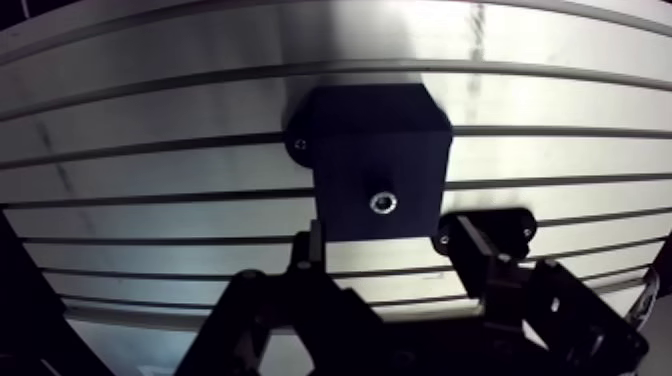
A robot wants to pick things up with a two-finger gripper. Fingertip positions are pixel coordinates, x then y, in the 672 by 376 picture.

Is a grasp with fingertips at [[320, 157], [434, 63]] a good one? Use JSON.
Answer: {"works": false, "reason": "finger_hits_object"}

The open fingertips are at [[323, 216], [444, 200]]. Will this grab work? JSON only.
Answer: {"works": true}

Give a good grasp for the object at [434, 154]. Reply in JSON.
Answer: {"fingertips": [[320, 216], [451, 189]]}

